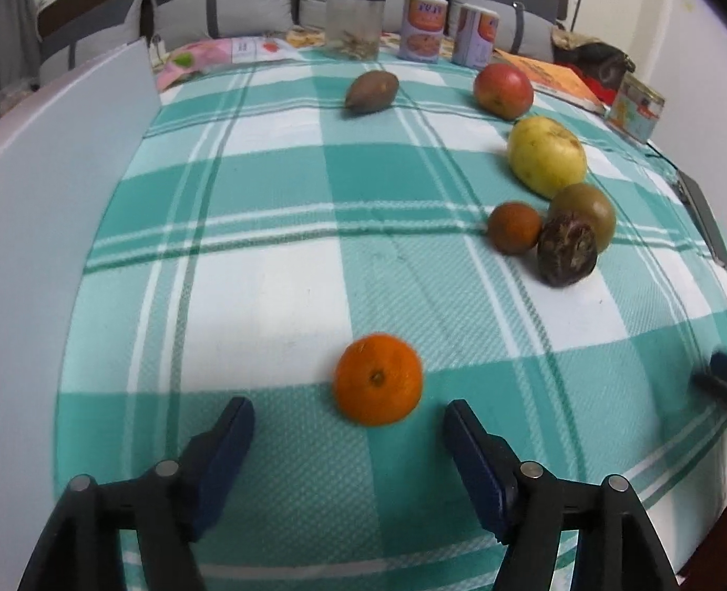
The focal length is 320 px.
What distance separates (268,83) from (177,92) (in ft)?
0.443

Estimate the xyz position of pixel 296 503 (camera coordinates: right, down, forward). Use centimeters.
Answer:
(-2.3, 7.3, 9.6)

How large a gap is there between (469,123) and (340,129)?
12.9 centimetres

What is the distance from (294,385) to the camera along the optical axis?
0.122 meters

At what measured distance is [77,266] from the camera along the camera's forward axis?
0.457 ft

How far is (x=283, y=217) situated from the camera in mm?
175

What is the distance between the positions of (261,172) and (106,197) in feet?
0.406

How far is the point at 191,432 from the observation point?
0.349 feet

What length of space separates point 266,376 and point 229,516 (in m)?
0.059

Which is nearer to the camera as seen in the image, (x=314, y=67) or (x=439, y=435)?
(x=439, y=435)

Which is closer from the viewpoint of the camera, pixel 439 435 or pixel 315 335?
pixel 439 435

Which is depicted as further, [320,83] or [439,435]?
[320,83]

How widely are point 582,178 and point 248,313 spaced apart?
0.239 m

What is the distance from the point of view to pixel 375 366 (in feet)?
0.349

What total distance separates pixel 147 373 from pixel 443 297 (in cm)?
14.1

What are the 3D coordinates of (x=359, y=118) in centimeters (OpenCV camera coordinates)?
(-0.2, -15.5, 25.4)

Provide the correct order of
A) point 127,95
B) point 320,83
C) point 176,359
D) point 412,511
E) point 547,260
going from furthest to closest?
point 320,83 → point 127,95 → point 547,260 → point 176,359 → point 412,511

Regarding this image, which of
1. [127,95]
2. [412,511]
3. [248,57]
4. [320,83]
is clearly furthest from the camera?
[248,57]

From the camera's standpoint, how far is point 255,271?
0.501 ft

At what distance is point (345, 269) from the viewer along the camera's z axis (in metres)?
0.157

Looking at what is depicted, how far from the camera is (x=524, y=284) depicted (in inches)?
6.34

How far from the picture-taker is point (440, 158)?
8.83 inches

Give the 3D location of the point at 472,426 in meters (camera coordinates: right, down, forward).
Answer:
(0.035, 0.040, 0.092)
